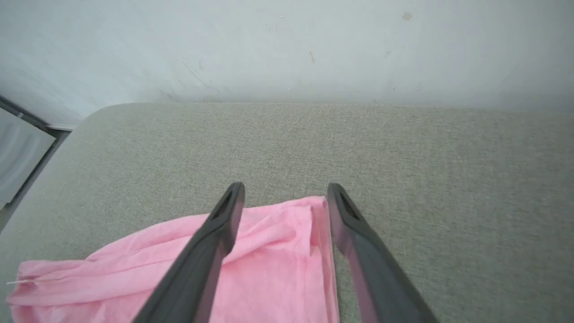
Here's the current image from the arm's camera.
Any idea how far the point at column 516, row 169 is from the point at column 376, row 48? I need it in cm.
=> approx. 20.7 cm
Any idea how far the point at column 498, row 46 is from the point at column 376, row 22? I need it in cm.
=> approx. 14.4 cm
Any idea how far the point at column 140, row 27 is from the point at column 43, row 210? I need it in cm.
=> approx. 33.5 cm
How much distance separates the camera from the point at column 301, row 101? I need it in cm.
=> approx. 42.4 cm
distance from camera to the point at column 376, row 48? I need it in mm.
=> approx. 292 mm
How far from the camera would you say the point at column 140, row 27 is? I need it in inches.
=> approx. 14.5 in
